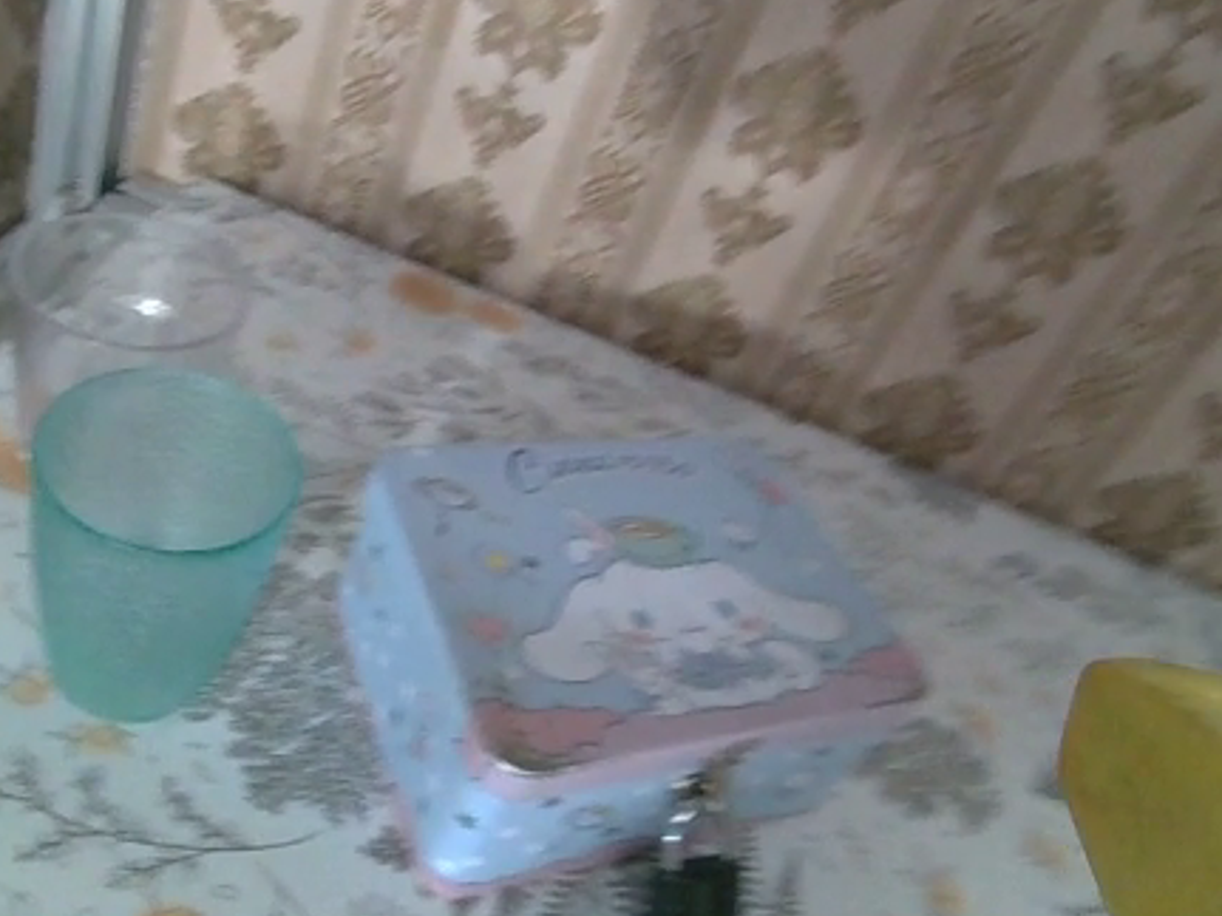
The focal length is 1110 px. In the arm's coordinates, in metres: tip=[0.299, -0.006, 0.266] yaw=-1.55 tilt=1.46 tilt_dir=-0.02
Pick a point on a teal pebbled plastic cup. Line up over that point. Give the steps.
Teal pebbled plastic cup: pixel (168, 472)
Going straight down, the gripper lands: below the image
Gap right in the image ≈ -0.051 m
Gap up in the image ≈ 0.195 m
Image right, in the arm's axes = (cos(yaw), sin(yaw)) = (cos(-1.55), sin(-1.55)) = (0.021, -1.000)
Image up, in the arm's axes = (-sin(yaw), cos(yaw)) = (1.000, 0.021)
Move = gap right * image right + gap up * image up = -0.051 * (0.021, -1.000) + 0.195 * (1.000, 0.021) = (0.194, 0.055) m
Target = tip + move = (0.299, -0.006) + (0.194, 0.055) = (0.493, 0.049) m
Distance to move = sqrt(0.194^2 + 0.055^2) = 0.202 m
Lined up to begin with (within 0.02 m)? 0.202 >= 0.02, so no
